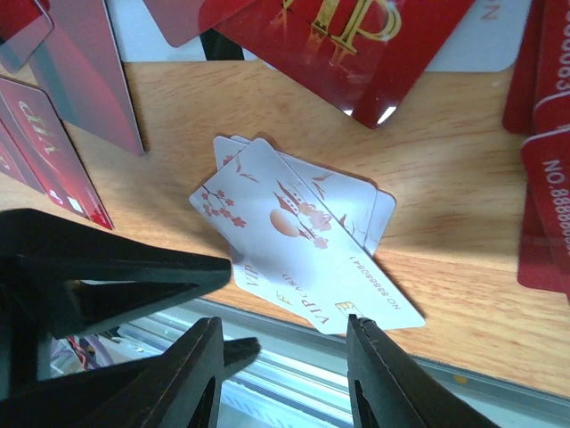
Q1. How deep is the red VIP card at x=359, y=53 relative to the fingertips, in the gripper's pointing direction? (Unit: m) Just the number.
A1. 0.010

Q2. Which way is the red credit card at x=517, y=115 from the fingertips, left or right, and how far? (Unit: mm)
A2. right: 45

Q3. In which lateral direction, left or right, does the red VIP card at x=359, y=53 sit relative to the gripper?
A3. right

